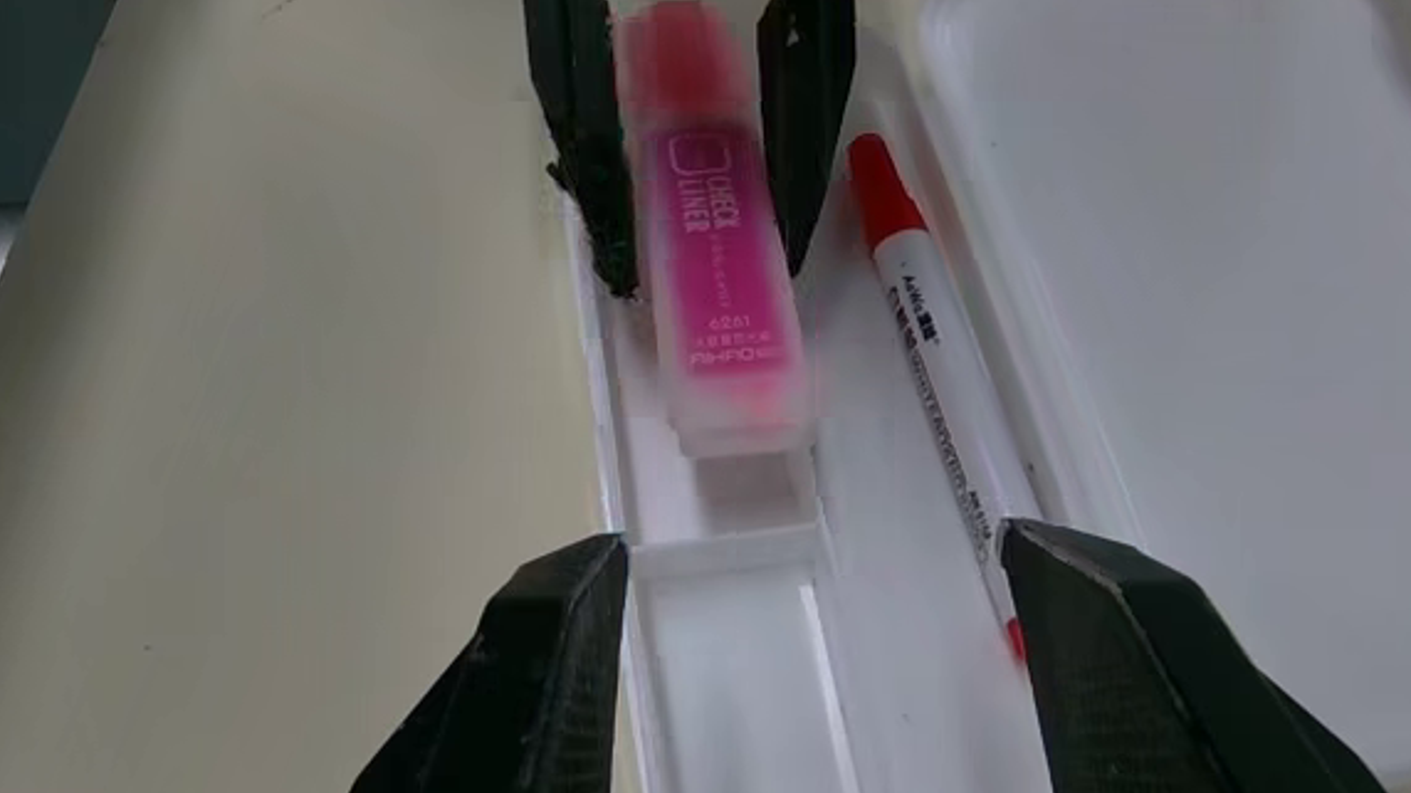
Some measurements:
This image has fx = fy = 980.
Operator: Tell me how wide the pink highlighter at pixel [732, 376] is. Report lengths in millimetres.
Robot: 27 millimetres
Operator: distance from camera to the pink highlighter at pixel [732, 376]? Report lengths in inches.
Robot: 6.7 inches
